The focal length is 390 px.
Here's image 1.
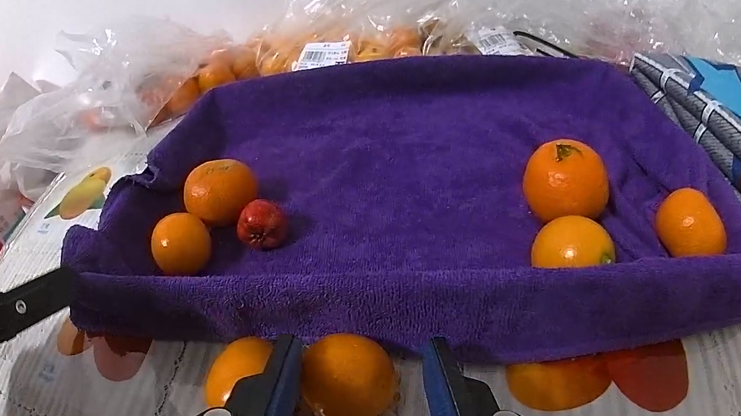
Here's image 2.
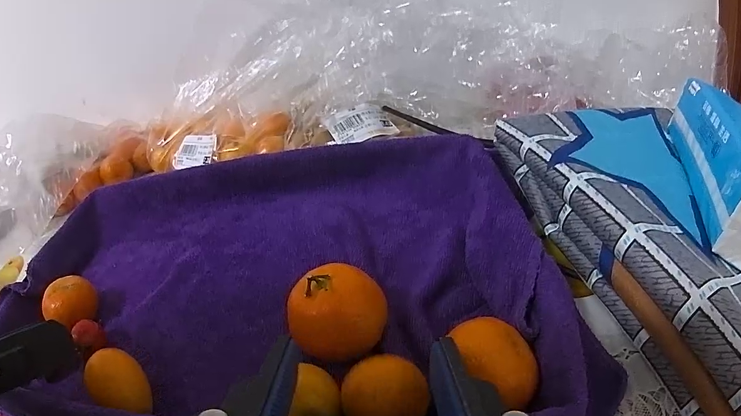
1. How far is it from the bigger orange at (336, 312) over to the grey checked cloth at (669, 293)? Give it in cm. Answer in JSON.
{"answer_cm": 13.7}
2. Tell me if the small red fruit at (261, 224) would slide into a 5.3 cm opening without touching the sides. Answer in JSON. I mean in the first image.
{"answer": true}
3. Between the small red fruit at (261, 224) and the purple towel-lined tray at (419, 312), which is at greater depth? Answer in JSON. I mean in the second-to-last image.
{"answer": "small red fruit"}
